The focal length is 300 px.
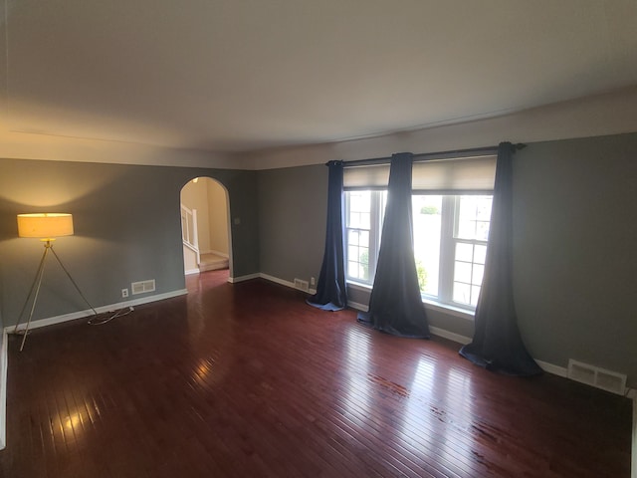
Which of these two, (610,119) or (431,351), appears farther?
(431,351)

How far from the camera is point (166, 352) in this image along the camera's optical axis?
3363 millimetres

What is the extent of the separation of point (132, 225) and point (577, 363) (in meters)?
5.77

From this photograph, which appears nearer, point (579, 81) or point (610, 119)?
point (579, 81)

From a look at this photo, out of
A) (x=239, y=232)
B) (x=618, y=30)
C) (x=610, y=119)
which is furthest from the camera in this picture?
(x=239, y=232)

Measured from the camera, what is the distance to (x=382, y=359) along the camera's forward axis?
126 inches

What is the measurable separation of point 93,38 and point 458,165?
127 inches

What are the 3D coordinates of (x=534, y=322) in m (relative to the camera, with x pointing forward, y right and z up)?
(2.97, 2.15, -0.82)

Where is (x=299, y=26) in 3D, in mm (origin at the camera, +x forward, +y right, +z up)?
(1361, -88, 968)

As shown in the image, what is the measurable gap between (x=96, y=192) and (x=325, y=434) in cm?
438

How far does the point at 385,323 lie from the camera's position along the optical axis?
3939mm

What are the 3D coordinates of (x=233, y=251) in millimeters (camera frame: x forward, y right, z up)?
(6016, -1713, -250)

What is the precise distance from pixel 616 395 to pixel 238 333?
3806 mm

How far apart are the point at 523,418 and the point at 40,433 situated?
3.67m

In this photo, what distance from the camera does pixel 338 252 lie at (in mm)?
4668

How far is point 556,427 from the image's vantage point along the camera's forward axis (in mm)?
2256

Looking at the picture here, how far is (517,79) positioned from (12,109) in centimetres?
405

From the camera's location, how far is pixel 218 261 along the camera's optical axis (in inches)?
291

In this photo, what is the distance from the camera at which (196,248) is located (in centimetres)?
696

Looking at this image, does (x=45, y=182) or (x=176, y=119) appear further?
(x=45, y=182)

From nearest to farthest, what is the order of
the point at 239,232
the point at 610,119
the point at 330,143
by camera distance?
the point at 610,119, the point at 330,143, the point at 239,232

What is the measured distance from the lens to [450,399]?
2.59 meters

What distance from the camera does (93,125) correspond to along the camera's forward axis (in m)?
3.28
